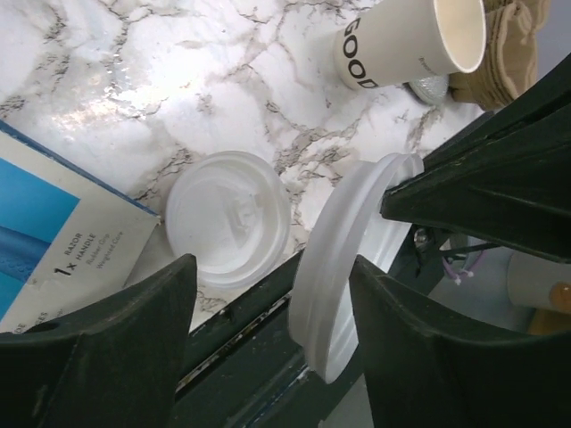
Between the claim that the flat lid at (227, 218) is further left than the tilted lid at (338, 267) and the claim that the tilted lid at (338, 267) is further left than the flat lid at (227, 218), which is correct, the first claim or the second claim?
the first claim

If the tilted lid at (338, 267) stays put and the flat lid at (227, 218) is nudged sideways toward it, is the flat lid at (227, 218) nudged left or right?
right

